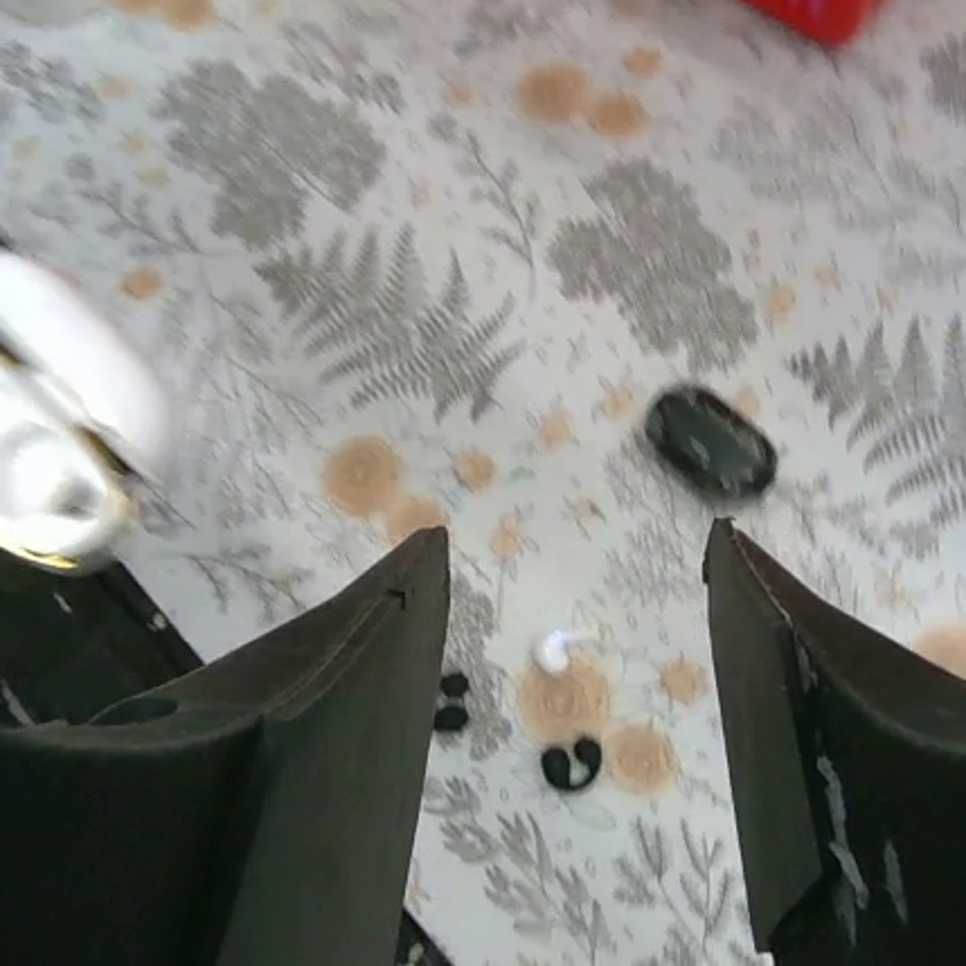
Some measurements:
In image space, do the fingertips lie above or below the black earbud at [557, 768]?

The fingertips appear above the black earbud at [557, 768] in the picture.

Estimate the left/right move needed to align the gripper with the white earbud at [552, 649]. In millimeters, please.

For the white earbud at [552, 649]: 14 millimeters left.

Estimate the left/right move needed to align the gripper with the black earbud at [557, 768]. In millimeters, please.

For the black earbud at [557, 768]: 11 millimeters left.

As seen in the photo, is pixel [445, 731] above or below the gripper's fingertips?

In the photo, pixel [445, 731] is below the gripper's fingertips.

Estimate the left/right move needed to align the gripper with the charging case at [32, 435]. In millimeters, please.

For the charging case at [32, 435]: 98 millimeters left.

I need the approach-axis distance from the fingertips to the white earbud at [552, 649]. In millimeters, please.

Looks like 99 millimeters.

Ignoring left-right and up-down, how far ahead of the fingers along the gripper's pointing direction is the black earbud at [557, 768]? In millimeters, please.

53 millimeters.

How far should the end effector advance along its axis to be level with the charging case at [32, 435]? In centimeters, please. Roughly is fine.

2 centimeters from the fingertips.

